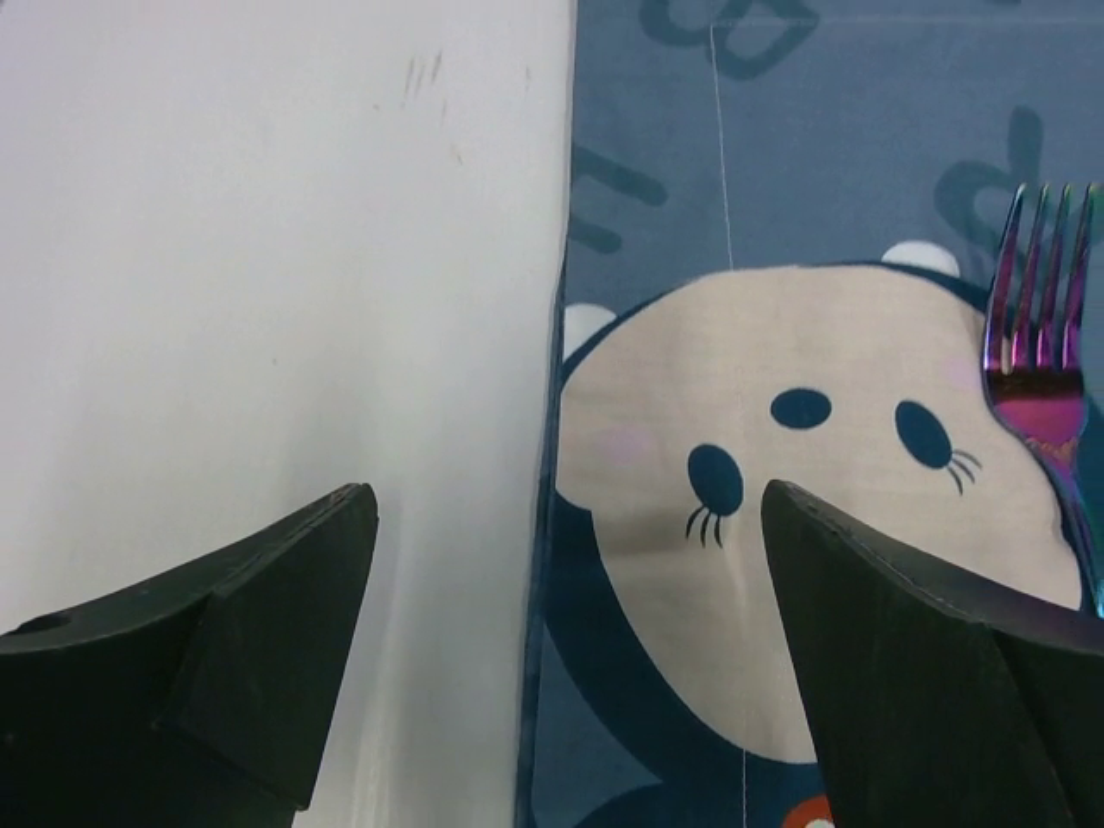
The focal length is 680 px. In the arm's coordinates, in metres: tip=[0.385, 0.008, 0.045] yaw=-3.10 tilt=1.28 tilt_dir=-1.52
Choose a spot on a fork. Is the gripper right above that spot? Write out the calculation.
Fork: at (1035, 345)
Where the gripper would land: (567, 527)
Offset right in the image ≈ 0.129 m
Offset up in the image ≈ 0.050 m
Image right, in the arm's axes = (cos(yaw), sin(yaw)) = (cos(-3.10), sin(-3.10)) = (-0.999, -0.042)
Image up, in the arm's axes = (-sin(yaw), cos(yaw)) = (0.042, -0.999)
Move = offset right · image right + offset up · image up = 0.129 · (-0.999, -0.042) + 0.050 · (0.042, -0.999) = (-0.127, -0.055) m
New position = tip + move = (0.385, 0.008) + (-0.127, -0.055) = (0.258, -0.047) m
Distance to move = √((-0.127)² + (-0.055)²) = 0.138 m
Lined up (within 0.02 m)? 0.138 ≥ 0.02, so no
